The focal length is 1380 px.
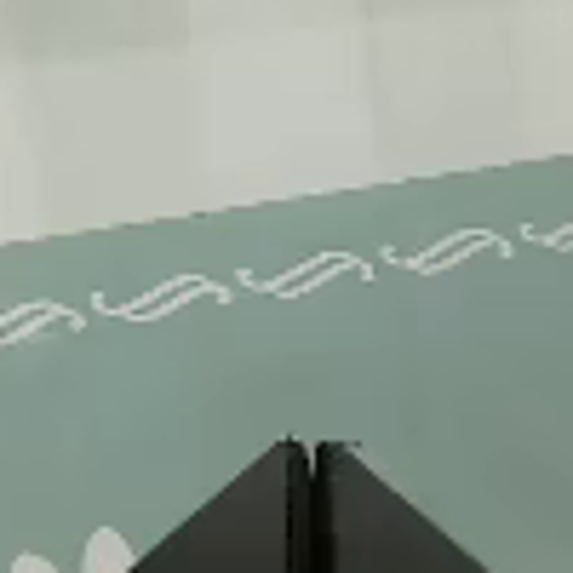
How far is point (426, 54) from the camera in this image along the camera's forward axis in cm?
32.0

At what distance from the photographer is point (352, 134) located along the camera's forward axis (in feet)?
1.05

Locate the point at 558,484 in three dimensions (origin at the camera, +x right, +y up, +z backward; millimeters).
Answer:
(68, -49, -343)

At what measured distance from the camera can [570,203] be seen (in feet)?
1.09

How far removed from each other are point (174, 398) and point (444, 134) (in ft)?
0.29

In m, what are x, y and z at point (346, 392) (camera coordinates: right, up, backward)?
(0.014, -0.025, -0.331)

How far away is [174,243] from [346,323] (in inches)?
1.78

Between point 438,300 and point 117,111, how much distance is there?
8.8 cm

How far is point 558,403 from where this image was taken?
33.9cm

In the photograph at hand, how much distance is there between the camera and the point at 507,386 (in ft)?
1.10

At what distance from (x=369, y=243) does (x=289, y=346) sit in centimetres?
3.1

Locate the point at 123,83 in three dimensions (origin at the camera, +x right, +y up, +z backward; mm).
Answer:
(-37, 46, -311)

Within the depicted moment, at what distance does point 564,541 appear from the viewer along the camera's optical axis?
34.5 centimetres

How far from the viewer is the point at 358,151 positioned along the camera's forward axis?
0.32m

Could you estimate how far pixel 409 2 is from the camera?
1.043ft

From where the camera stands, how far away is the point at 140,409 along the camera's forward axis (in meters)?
0.32

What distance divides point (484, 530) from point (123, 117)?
0.441 ft

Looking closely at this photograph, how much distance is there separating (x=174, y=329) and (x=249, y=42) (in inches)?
2.69
